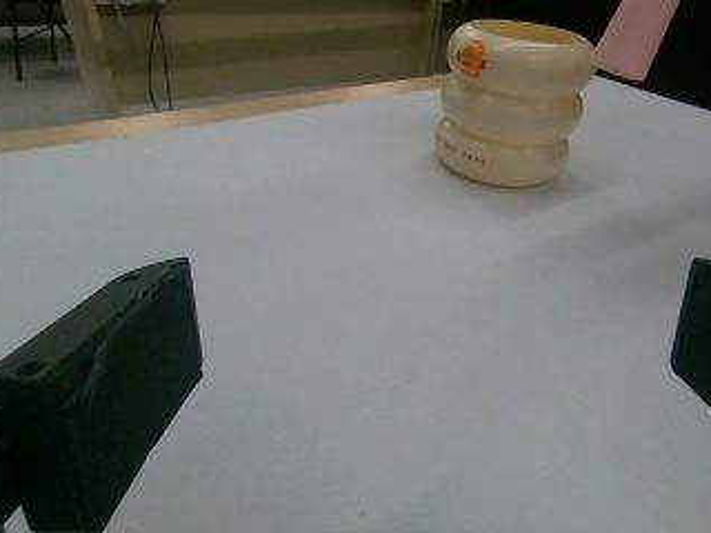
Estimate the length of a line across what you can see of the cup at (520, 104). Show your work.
Physical size ≈ 9.9 cm
Endpoints: (440, 93), (581, 114)
Size in pixels = √((581 − 440)² + (114 − 93)²) = 143 px
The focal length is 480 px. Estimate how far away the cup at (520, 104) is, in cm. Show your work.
Distance = focal length × physical size ÷ size in pixels = 480 × 9.9 ÷ 143 = 33.2 cm
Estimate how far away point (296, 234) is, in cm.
28.4
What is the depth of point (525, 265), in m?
0.28
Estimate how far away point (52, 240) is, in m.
0.26
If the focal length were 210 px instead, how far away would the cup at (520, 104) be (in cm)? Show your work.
Distance = focal length × physical size ÷ size in pixels = 210 × 9.9 ÷ 143 = 14.5 cm
